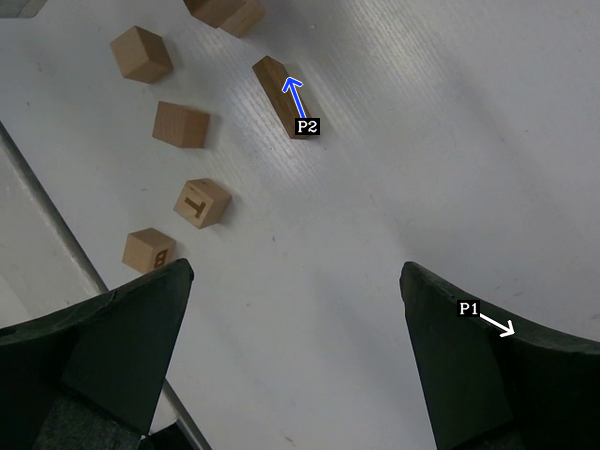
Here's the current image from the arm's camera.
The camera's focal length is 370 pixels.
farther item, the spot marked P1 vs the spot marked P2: The spot marked P2.
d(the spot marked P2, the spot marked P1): 246 mm.
